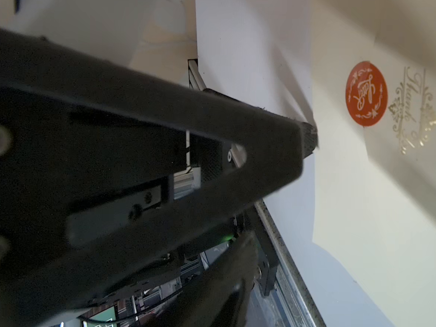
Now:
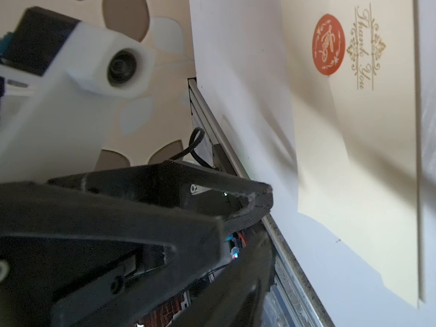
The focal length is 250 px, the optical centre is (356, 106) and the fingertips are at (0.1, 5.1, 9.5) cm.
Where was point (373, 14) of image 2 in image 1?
[426, 82]
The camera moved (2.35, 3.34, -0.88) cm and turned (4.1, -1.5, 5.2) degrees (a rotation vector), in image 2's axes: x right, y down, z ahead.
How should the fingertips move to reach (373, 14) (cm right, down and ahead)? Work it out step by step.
Same point in image 1: (426, 82)
Lens distortion: small
Without the rotation = (426, 82) rotated by (-4.1, 1.5, -5.2) degrees = (431, 93)
Disparity in y = 93 - 14 = 79 px
Pixels from centre = 93 - 106 = -13 px
Depth = (focal length * move down - pixels from centre * move ahead) / disparity = (250 * 3.34 - (-13) * (-0.88)) / 79 = (835 - 11.44) / 79 = 823.56 / 79 = 10.4 cm
Right of the camera: about 0.7 cm
Down from the camera: about -3.6 cm
From the fingertips = (right, down, depth) - fingertips = (0.7, -3.6, 10.4) - (0.1, 5.1, 9.5) = (0.6, -8.7, 0.9) cm
Between the fingers? no
